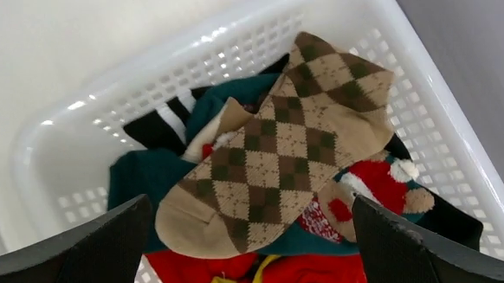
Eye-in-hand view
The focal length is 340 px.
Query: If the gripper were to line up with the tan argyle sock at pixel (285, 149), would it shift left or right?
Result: right
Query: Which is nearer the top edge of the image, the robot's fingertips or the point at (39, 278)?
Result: the robot's fingertips
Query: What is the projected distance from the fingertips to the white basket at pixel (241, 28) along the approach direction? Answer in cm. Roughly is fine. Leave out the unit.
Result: 12
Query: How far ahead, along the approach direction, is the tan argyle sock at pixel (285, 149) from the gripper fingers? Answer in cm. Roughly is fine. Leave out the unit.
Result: 8
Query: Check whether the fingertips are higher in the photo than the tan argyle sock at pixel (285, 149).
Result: no
